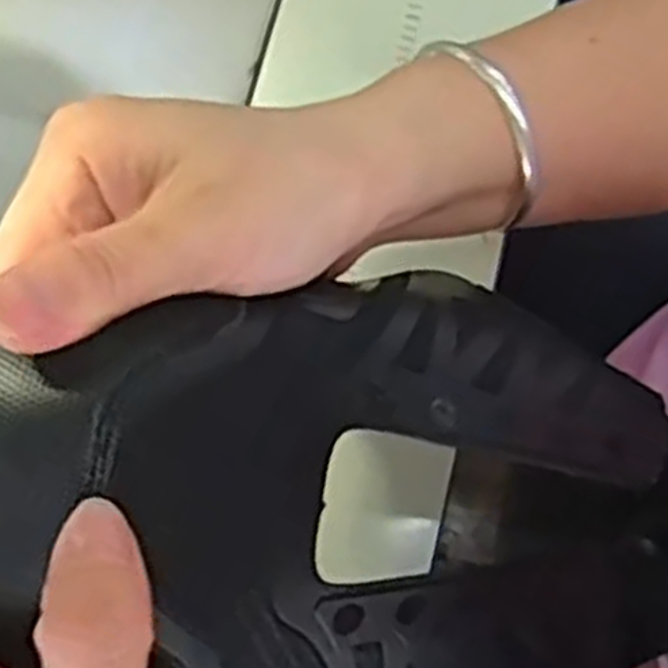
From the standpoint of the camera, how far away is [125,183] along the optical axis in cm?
24.9

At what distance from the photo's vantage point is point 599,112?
1.043ft

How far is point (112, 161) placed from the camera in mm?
248

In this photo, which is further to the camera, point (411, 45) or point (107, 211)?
point (411, 45)

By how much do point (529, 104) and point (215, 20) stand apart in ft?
0.606

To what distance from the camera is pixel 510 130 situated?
0.307 meters

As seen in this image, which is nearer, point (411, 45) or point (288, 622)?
point (288, 622)

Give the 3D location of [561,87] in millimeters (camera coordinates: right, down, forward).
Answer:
(69, -74, 316)

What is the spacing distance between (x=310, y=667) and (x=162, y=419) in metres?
0.075

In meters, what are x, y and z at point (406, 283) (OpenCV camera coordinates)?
(0.022, -0.016, 0.325)

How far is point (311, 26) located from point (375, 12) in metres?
0.028

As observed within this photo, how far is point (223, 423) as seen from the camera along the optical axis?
25.2 cm

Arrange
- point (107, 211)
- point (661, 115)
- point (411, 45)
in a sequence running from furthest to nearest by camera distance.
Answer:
point (411, 45)
point (661, 115)
point (107, 211)

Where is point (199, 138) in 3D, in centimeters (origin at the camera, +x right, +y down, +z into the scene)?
(-3.1, -4.6, 25.3)

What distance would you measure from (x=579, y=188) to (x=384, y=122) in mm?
84

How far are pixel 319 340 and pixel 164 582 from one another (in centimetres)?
6.8

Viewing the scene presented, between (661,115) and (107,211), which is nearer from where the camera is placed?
(107,211)

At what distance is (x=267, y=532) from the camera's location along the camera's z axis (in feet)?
0.844

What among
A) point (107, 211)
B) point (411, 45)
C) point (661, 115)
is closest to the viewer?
point (107, 211)

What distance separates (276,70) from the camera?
1.461ft

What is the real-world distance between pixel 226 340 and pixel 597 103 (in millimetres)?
142

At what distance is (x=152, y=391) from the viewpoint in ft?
0.796

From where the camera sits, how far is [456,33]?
17.53 inches
